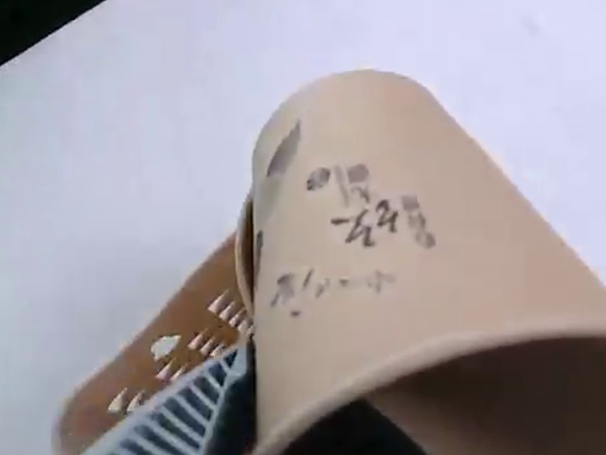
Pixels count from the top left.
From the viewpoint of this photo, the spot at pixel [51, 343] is 32.5 centimetres away.
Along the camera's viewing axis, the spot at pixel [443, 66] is 34.7 centimetres out.
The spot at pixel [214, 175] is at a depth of 34.0 centimetres.
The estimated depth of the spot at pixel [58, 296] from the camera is 33.0 centimetres.
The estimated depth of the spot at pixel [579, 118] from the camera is 33.8 centimetres.
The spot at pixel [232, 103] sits 34.7 centimetres from the camera.
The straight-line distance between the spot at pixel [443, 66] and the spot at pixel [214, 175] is 14.2 centimetres.
